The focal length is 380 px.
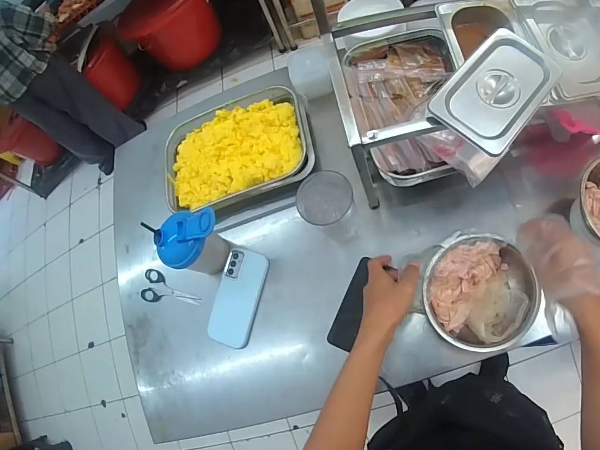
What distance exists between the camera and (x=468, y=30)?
457 millimetres

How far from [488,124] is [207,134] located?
540 millimetres

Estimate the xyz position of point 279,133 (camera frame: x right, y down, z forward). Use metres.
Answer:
(-0.045, -0.170, 0.702)

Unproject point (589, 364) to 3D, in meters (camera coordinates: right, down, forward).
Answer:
(0.308, 0.150, 0.301)

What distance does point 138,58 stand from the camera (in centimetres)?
176.4

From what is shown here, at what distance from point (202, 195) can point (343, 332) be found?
36.5 cm

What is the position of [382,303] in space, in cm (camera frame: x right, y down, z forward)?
(10.4, 10.0, 46.9)

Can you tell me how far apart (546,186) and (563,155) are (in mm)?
84

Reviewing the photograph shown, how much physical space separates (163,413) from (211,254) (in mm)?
333

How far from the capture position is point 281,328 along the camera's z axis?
0.645 metres

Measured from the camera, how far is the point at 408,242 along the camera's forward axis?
68.2 cm

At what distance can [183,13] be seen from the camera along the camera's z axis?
1.615 meters

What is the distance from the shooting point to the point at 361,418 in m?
0.403

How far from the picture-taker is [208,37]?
5.903 ft

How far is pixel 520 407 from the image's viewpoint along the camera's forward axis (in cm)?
41.3

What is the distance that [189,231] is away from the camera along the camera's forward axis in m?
0.579

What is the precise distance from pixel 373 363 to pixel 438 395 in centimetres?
12.5
